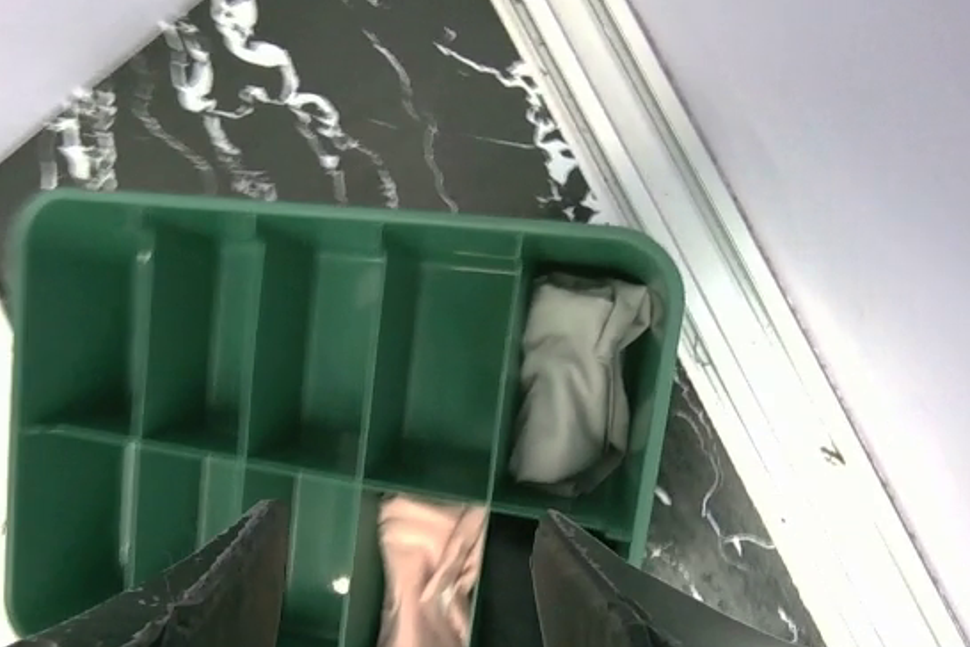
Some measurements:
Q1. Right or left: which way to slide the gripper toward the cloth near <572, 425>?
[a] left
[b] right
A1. b

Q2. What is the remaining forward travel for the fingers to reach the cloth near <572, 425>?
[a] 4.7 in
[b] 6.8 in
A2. a

